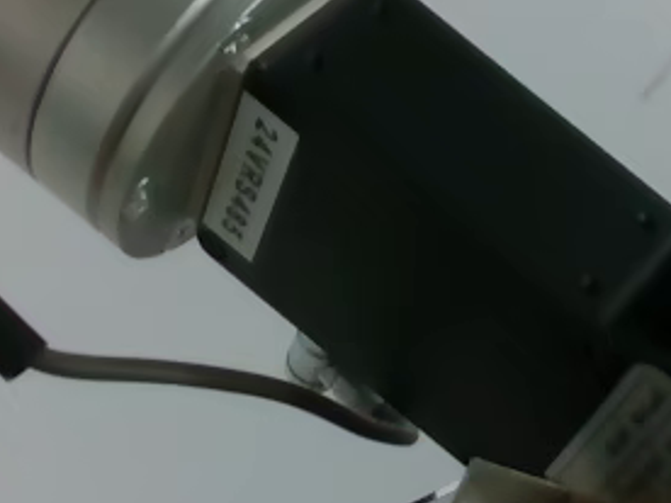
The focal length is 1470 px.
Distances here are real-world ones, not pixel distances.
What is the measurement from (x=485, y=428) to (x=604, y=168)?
1.23 inches

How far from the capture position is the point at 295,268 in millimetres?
161

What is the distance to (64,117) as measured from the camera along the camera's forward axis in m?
0.149

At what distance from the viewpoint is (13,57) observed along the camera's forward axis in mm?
150

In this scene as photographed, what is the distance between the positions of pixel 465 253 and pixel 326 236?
18 millimetres

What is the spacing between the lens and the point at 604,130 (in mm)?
666

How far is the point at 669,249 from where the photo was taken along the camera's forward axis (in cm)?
13.8

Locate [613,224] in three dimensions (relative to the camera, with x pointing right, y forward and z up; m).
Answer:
(0.027, 0.139, 0.003)

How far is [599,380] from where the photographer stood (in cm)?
13.6

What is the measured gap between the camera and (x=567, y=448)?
143mm

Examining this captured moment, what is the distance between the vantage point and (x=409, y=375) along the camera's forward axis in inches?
6.26

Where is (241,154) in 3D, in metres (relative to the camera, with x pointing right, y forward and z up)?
(-0.009, 0.153, 0.010)

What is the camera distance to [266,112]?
0.480ft

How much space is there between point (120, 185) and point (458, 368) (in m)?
0.038

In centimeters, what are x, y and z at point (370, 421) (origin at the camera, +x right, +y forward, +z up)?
(0.4, 17.7, -2.1)
